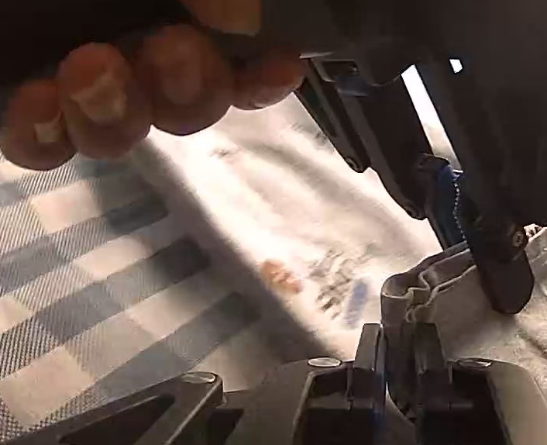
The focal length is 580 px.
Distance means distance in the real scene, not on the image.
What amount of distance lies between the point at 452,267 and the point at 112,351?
0.373ft

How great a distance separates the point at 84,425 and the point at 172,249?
15.0cm

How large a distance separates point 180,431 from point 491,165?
105 millimetres

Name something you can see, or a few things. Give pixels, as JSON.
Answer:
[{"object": "pants", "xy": [545, 321]}]

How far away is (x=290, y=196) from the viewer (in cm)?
27.8

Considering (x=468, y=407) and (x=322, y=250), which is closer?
(x=468, y=407)

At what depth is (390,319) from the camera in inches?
4.81

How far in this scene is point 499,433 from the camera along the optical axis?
7.1 centimetres

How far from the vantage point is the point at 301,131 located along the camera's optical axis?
335 millimetres

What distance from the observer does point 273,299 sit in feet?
0.702

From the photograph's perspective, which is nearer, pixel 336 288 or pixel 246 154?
pixel 336 288

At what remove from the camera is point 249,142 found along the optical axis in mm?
308

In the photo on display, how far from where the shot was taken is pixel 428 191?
202 mm

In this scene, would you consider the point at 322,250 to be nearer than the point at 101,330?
No

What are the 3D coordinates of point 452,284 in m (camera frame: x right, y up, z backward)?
(0.057, -0.021, -0.181)

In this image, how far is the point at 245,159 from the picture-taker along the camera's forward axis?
29.2 cm

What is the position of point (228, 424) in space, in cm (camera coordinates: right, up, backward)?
(-0.8, -3.1, -8.6)

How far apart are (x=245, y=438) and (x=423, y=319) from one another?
0.062 m
